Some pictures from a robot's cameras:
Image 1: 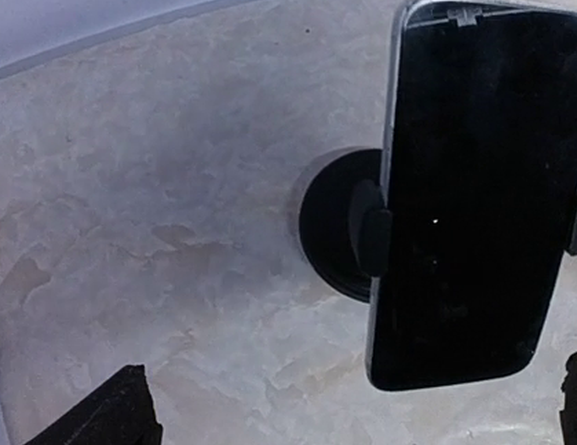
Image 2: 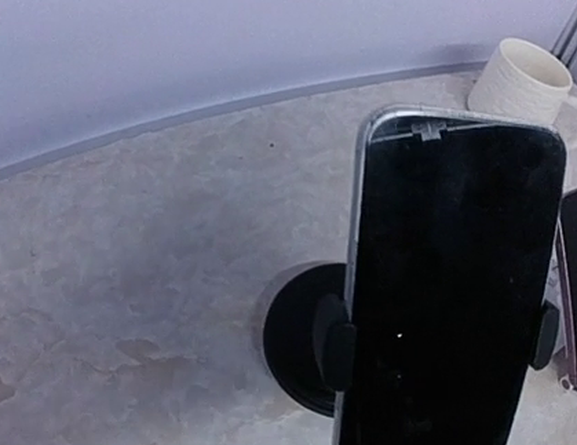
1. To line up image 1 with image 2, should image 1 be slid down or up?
down
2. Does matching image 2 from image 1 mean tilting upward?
yes
